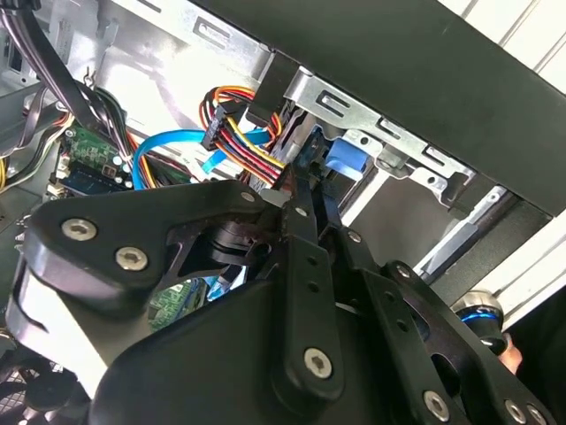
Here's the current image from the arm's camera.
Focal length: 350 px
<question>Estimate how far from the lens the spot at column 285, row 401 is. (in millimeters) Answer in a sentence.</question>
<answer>The depth of the spot at column 285, row 401 is 60 millimeters.</answer>
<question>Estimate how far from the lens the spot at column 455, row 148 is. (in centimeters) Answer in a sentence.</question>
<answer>The z-distance from the camera to the spot at column 455, row 148 is 12.7 centimeters.</answer>
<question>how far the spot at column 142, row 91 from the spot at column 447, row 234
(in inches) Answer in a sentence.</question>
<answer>The direct distance between the spot at column 142, row 91 and the spot at column 447, row 234 works out to 10.1 inches.</answer>
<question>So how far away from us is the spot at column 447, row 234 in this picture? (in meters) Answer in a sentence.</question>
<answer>Along the camera's viewing axis, the spot at column 447, row 234 is 0.158 meters out.</answer>
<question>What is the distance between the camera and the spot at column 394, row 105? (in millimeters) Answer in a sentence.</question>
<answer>The camera sees the spot at column 394, row 105 at a depth of 120 millimeters.</answer>
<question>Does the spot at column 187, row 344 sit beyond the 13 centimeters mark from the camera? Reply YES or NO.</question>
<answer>NO</answer>
